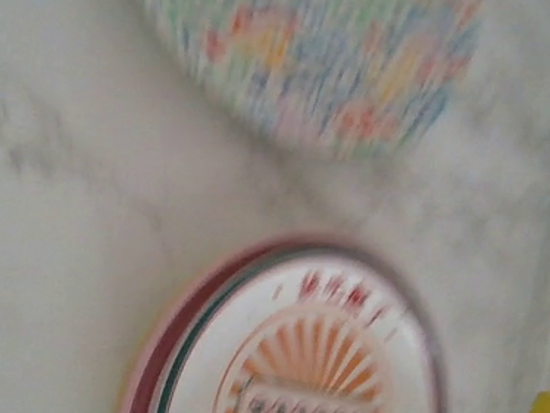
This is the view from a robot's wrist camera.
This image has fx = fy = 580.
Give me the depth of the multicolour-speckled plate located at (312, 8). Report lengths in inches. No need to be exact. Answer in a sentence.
From where the picture was taken, the multicolour-speckled plate located at (312, 8) is about 13 in away.

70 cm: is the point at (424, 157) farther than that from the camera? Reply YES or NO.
NO.

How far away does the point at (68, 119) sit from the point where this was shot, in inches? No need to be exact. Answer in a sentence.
The camera sees the point at (68, 119) at a depth of 10 in.

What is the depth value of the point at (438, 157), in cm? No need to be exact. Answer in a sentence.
The point at (438, 157) is at a depth of 39 cm.

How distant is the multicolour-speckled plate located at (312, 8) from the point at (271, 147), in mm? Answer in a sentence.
distance from the point at (271, 147) to the multicolour-speckled plate located at (312, 8) is roughly 80 mm

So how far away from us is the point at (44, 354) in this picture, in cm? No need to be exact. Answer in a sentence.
The depth of the point at (44, 354) is 24 cm.

